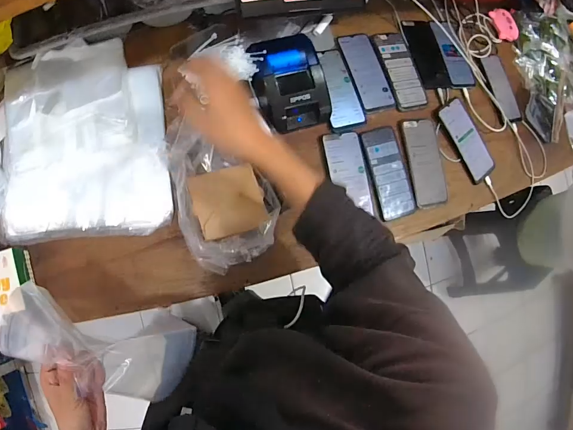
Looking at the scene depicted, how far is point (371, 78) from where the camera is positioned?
67.6 centimetres

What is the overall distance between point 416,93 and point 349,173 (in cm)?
23.6

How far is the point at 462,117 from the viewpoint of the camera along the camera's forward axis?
69.9 cm

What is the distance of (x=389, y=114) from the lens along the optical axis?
0.68m

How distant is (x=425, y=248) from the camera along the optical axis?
1.50 m

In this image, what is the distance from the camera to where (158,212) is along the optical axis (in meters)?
0.59

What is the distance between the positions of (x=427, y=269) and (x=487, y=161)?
33.78 inches

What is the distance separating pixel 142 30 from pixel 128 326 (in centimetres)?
55.7

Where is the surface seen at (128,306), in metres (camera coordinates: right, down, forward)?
(-0.263, 0.161, 0.574)

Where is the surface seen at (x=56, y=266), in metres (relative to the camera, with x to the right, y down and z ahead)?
(-0.405, 0.098, 0.559)

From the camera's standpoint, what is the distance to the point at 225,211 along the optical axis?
0.54 meters

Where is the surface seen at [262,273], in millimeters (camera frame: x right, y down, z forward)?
(-38, 98, 612)

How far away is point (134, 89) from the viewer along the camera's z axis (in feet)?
1.90

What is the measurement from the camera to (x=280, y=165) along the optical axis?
0.40 m

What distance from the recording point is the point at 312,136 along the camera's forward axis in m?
0.64
